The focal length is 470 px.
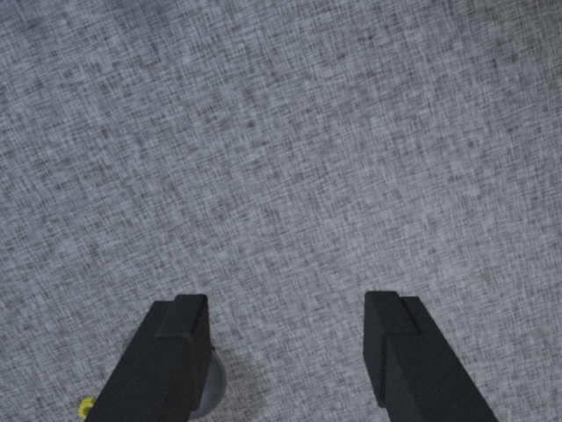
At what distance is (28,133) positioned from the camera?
342 millimetres

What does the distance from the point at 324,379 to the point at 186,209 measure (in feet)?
0.614

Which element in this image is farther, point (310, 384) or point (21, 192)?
point (310, 384)

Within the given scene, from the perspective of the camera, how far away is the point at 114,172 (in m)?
0.352

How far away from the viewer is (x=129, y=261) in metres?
0.371

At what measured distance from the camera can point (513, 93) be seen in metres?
0.345

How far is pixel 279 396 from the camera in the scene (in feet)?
1.336

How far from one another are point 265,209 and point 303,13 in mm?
143

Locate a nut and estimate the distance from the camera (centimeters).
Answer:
(84,405), 39.4 centimeters

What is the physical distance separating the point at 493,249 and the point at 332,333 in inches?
5.80

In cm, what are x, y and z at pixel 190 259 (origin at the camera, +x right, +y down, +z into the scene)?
(-7.1, 3.9, 37.2)

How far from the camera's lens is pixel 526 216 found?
37.0cm

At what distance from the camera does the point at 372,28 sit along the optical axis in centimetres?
33.0

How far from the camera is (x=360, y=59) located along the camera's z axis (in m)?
0.335

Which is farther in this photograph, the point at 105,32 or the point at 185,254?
the point at 185,254

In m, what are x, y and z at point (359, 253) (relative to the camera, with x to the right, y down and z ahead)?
(0.063, 0.034, 0.374)

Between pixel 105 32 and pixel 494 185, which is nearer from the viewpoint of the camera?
pixel 105 32
